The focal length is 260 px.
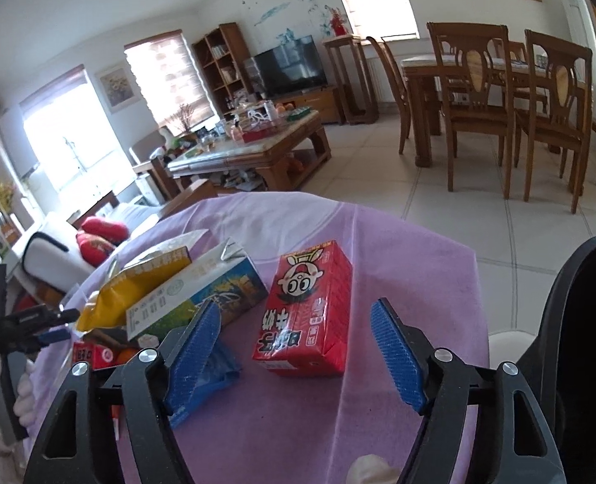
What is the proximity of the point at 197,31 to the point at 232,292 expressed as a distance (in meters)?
4.932

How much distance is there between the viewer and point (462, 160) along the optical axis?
160.8 centimetres

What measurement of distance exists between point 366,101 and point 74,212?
12.901 ft

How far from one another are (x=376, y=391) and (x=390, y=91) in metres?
3.428

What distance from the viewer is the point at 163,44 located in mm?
2757

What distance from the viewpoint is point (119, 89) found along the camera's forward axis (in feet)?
8.103

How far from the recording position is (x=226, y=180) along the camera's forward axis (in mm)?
2319

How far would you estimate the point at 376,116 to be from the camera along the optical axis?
2784 mm

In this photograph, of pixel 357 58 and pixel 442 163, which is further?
pixel 357 58

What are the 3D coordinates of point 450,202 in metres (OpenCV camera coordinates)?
(0.915, -0.237, 1.330)

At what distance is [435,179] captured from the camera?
5.051 ft

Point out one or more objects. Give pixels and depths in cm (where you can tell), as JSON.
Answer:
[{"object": "milk carton", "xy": [200, 295]}, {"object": "blue wrapper", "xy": [212, 374], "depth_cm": 14.9}, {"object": "red drink carton", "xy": [308, 312], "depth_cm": 14.4}, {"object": "coffee table", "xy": [250, 150], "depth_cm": 166.4}, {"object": "black bin", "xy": [581, 357]}, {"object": "yellow bag", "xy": [138, 291], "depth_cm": 18.7}]

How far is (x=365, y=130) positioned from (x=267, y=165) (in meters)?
1.516

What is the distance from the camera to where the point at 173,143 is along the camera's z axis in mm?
2923

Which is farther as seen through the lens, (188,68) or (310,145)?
(188,68)

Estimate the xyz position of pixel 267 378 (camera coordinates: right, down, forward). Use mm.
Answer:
(-20, 92, 156)

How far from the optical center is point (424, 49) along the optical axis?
2.139 meters

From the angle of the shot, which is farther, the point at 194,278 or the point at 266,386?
the point at 194,278
